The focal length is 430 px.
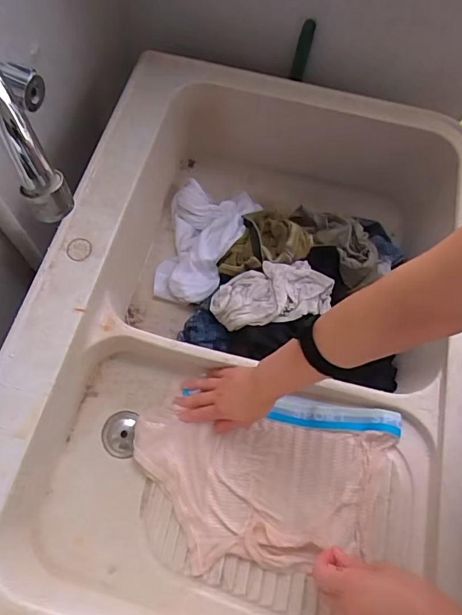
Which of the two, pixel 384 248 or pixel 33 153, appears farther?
pixel 384 248

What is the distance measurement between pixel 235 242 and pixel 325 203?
213 mm

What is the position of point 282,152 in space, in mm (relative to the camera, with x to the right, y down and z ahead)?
(96, -294, 810)

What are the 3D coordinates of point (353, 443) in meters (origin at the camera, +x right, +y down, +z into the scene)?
(0.158, 0.176, 0.588)

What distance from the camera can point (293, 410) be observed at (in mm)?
614

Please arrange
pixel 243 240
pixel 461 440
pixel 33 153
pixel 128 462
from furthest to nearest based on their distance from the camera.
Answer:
pixel 243 240, pixel 128 462, pixel 461 440, pixel 33 153

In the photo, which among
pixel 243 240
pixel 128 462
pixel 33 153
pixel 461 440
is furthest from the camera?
pixel 243 240

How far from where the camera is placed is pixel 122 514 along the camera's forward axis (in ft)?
1.957

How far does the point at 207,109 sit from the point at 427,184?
1.335 ft

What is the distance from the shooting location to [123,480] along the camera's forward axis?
61.1cm

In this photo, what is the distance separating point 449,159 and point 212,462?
60.3 centimetres

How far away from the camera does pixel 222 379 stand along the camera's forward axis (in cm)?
61.8

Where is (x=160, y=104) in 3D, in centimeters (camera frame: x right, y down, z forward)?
(-11.7, -33.7, 69.7)

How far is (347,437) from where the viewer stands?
592 mm

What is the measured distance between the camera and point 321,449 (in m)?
0.593

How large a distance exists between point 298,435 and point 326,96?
534mm

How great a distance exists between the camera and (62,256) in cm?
59.2

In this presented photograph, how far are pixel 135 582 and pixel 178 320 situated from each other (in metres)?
0.383

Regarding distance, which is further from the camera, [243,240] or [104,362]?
[243,240]

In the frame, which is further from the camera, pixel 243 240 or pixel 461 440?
pixel 243 240

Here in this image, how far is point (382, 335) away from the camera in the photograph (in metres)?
0.400

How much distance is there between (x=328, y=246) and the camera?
72.4 cm

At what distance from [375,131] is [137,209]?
0.422m
